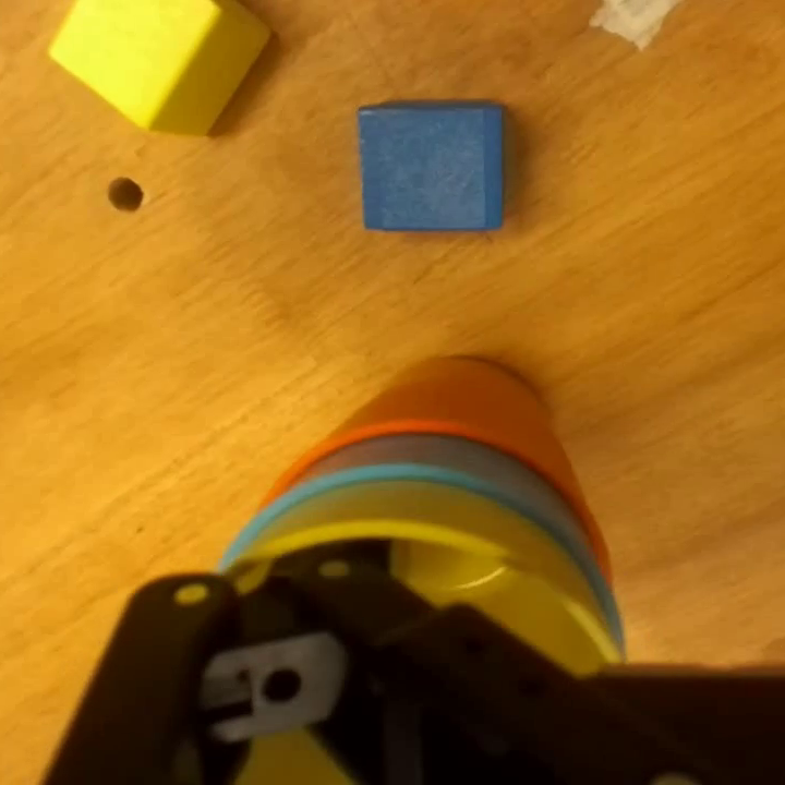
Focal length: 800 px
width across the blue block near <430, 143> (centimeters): 3.4
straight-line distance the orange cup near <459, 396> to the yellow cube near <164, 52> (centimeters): 10.5
